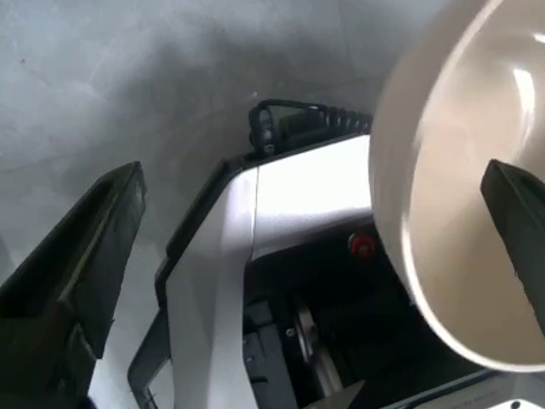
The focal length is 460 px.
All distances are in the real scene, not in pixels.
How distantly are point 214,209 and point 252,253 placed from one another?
0.063m

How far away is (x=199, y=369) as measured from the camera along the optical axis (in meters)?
0.506

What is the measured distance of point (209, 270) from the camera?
1.569 feet

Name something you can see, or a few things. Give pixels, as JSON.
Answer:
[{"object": "bowl", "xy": [508, 124]}]

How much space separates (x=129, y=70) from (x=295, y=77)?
23.1cm

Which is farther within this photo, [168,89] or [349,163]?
[168,89]

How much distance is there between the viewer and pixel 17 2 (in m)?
0.560

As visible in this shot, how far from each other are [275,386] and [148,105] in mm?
407

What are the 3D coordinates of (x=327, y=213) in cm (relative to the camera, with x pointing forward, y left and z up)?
(47.8, -5.8, -0.9)

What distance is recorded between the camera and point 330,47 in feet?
2.155

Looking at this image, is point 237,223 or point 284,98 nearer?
point 237,223

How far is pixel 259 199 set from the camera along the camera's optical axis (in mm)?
460

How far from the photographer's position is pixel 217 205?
46.0cm

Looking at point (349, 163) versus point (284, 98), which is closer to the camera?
point (349, 163)

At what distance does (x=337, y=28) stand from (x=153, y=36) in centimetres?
25.8

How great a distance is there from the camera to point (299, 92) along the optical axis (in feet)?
2.191

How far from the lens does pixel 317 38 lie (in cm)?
64.9

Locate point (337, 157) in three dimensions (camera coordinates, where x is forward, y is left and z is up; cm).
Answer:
(45.6, -6.5, 4.7)
